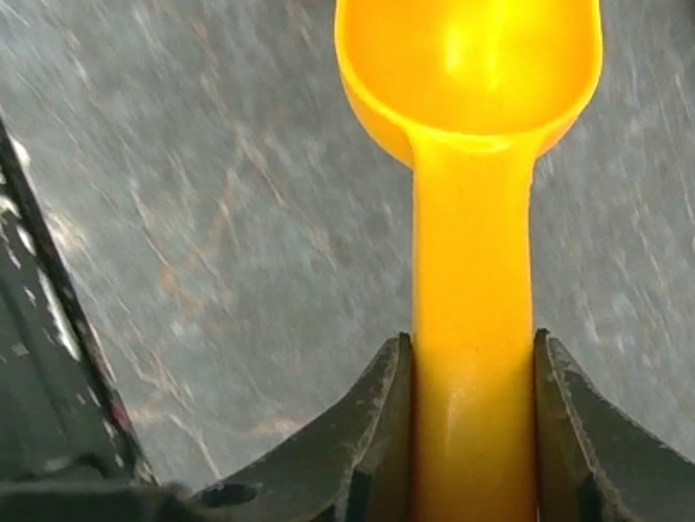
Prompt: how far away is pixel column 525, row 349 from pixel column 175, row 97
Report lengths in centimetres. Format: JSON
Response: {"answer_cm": 28.3}

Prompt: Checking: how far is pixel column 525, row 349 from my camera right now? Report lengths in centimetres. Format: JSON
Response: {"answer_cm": 13.3}

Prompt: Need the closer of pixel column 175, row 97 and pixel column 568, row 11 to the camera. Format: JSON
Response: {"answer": "pixel column 568, row 11"}

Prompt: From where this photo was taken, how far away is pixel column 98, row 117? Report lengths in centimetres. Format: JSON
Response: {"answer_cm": 36.9}

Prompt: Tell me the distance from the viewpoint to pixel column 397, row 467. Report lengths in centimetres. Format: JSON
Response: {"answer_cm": 10.6}

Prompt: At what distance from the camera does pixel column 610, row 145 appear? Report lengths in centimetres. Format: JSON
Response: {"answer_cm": 44.4}

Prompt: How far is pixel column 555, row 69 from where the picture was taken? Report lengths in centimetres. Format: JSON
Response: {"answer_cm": 16.1}

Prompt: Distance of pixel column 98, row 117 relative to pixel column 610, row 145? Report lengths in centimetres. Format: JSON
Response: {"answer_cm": 28.6}

